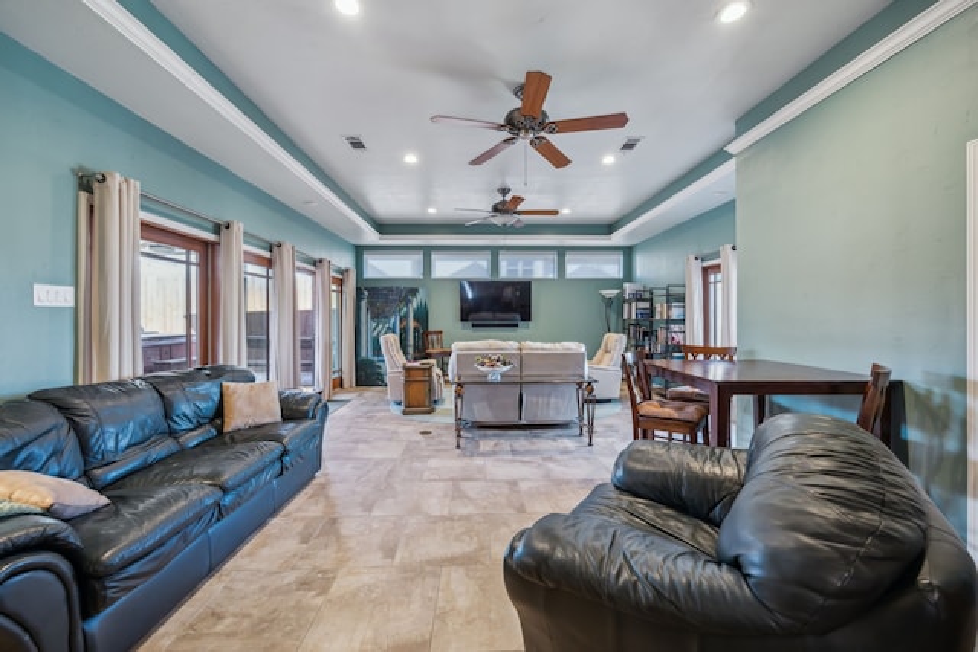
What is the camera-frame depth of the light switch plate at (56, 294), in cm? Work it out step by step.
Edges: (32, 295), (75, 295)
Real span across the line of sight ~ 25.6 cm
Span in pixels = 75 - 32 = 43 px
Focal length ~ 410 px
Depth = focal length * real span / span in pixels = 410 * 25.6 / 43 = 244.1 cm
